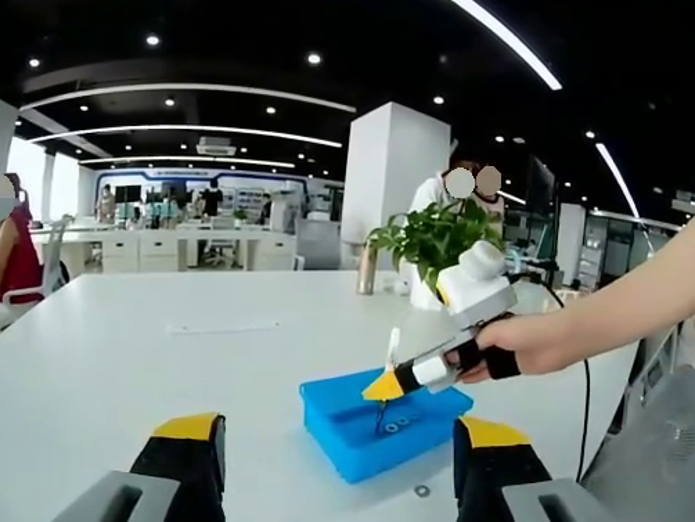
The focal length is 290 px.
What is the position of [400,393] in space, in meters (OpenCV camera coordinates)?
(0.053, 0.130, 0.262)

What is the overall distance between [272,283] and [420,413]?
0.740 meters

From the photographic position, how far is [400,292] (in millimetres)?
979

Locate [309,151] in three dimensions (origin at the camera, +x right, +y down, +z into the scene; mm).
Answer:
(-665, -1943, 4897)

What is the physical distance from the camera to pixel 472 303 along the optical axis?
250mm

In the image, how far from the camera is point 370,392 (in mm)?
281

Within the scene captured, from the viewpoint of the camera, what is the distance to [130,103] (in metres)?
2.807

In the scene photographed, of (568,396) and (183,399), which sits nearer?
(183,399)

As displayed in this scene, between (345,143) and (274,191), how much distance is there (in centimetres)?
151.1

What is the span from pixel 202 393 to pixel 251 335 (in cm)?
21.2

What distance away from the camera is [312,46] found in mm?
2190

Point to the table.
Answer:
(90, 377)

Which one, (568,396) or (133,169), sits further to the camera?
(133,169)

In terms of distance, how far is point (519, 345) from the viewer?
0.745 feet

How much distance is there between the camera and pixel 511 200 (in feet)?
16.340

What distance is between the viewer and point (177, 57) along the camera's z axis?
6.819 feet

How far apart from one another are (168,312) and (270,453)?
48.8 centimetres

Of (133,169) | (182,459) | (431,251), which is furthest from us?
(133,169)
